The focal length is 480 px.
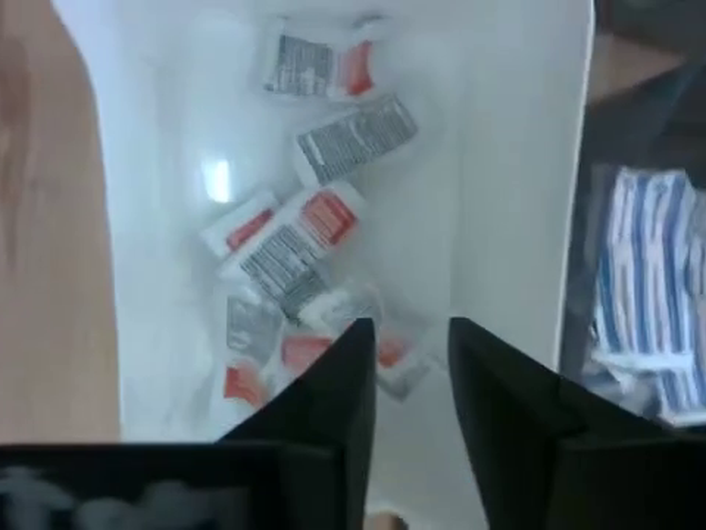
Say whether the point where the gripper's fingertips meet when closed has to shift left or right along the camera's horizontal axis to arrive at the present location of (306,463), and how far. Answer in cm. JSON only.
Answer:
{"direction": "left", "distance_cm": 2.0}

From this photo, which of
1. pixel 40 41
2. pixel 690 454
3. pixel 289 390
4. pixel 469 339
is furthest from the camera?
pixel 40 41

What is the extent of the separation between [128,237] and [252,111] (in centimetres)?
6.9

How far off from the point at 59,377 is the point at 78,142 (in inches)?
3.70

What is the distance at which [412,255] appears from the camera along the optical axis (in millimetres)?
205

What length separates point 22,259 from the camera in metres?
0.188

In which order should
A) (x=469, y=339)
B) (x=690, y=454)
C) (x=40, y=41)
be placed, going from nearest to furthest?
(x=690, y=454) < (x=469, y=339) < (x=40, y=41)

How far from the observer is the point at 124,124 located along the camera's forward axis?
18.3 centimetres

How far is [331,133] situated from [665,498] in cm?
17.5

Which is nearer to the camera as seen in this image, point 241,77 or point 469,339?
point 469,339

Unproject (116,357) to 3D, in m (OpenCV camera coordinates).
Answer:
(-0.096, 0.037, 0.199)

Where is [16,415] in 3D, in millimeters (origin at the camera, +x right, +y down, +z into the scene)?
(-135, 61, 198)

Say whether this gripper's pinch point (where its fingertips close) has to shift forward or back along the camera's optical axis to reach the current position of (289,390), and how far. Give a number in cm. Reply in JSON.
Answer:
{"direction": "back", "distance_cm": 3.8}

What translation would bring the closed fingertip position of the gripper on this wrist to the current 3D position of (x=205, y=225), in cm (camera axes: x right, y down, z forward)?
(-7.5, -3.3, 8.5)

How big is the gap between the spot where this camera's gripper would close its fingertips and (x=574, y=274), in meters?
0.137

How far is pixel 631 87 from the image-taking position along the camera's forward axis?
0.202 meters

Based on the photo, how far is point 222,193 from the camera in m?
0.194

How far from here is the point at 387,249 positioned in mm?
204

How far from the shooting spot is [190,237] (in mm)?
194

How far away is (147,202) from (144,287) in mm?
34

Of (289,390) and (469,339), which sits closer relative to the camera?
(289,390)

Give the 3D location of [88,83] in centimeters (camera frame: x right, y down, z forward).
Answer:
(-9.8, -6.7, 18.0)

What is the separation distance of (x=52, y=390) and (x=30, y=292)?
0.135 feet

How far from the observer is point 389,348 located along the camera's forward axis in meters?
0.188

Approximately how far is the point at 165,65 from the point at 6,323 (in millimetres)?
117

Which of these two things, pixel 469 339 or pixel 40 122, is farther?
pixel 40 122

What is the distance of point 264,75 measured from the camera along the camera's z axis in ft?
0.599
